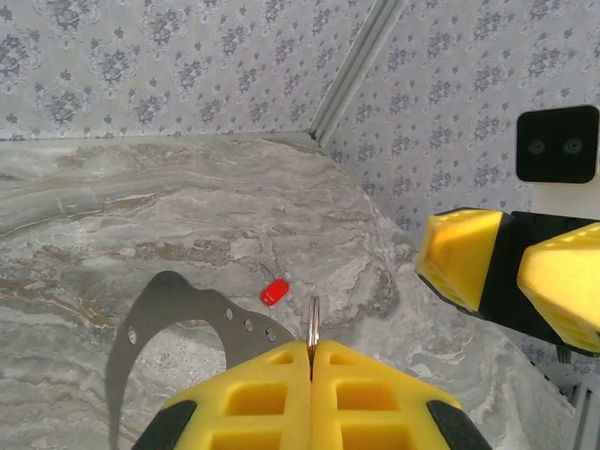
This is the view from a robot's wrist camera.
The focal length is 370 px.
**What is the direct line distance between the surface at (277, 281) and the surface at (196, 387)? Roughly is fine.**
417 mm

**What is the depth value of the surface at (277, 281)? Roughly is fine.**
483 mm

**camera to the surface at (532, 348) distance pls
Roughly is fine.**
668 mm

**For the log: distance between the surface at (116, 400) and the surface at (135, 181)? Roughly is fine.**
293 mm

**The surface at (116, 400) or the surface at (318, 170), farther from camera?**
the surface at (318, 170)

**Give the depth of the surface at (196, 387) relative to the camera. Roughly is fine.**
68 mm

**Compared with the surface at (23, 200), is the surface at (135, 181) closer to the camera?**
no

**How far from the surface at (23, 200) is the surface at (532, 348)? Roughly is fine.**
817 mm

